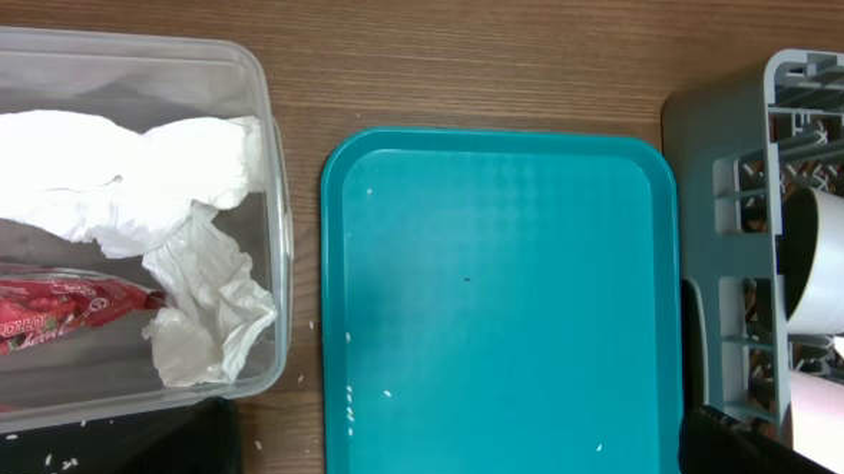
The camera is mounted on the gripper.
The left/right gap between the gripper fingers and the teal tray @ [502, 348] measures 3.5 centimetres to the right.
Along the camera's viewing axis, the teal tray is 38.4 centimetres out.
The TCP must translate sideways to align with the red wrapper, by 21.3 centimetres to the left.
